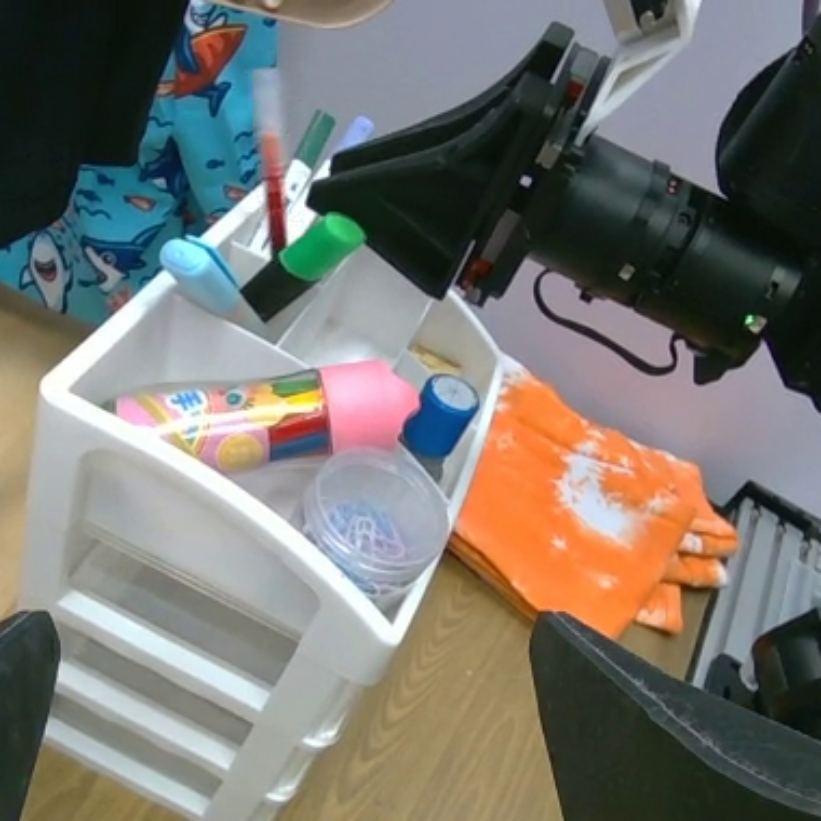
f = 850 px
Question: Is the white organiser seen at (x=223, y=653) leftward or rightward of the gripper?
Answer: left

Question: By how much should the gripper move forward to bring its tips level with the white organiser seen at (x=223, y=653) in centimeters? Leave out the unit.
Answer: 12.8

